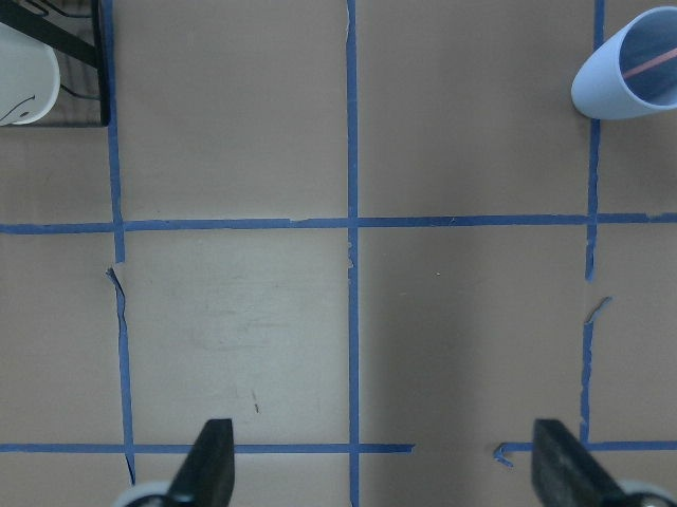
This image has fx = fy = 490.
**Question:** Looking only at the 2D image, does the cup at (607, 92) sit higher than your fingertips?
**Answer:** yes

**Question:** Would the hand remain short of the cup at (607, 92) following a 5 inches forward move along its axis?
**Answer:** yes

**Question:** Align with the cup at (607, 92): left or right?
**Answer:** right

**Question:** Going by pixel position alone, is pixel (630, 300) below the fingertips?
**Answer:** no

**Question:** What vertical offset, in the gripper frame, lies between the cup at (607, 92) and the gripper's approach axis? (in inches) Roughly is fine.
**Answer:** up by 7 inches

